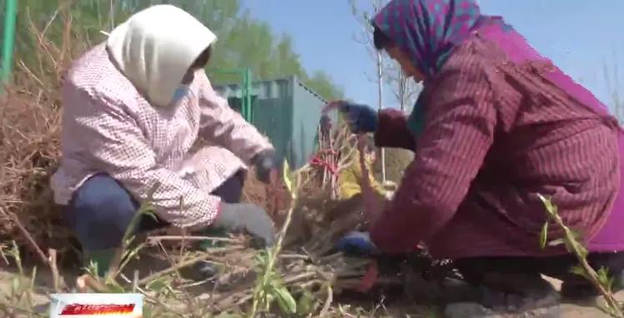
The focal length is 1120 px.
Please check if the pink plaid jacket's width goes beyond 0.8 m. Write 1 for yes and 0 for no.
0
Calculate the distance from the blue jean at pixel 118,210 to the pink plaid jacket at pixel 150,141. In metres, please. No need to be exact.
0.3 m.
